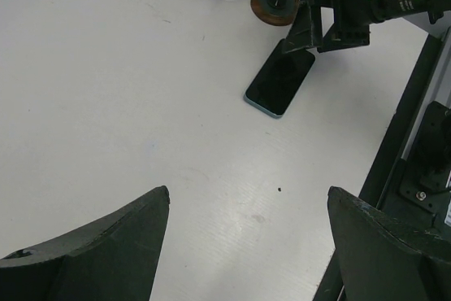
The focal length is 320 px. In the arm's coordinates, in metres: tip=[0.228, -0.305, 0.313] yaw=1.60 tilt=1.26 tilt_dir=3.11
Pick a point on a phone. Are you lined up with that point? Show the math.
Phone: at (277, 82)
Spot straight below the gripper: (211, 250)
Error right in the image ≈ 0.096 m
Error up in the image ≈ 0.262 m
Image right, in the arm's axes = (cos(yaw), sin(yaw)) = (cos(1.60), sin(1.60)) = (-0.029, 1.000)
Image up, in the arm's axes = (-sin(yaw), cos(yaw)) = (-1.000, -0.029)
Move = error right · image right + error up · image up = 0.096 · (-0.029, 1.000) + 0.262 · (-1.000, -0.029) = (-0.265, 0.088) m
Goal = tip + move = (0.228, -0.305) + (-0.265, 0.088) = (-0.037, -0.217) m
Length of the move = √((-0.265)² + 0.088²) = 0.279 m
Lined up (within 0.02 m)? 0.279 ≥ 0.02, so no
